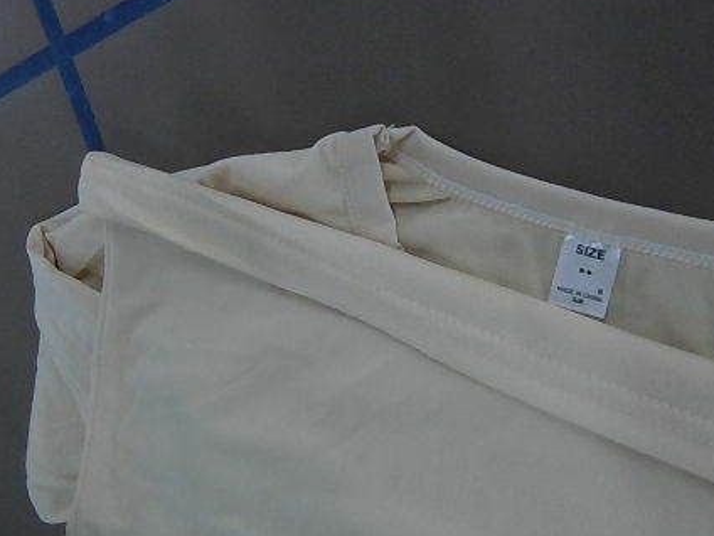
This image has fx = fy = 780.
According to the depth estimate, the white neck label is 27.6 cm from the camera.
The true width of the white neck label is 2.1 cm.
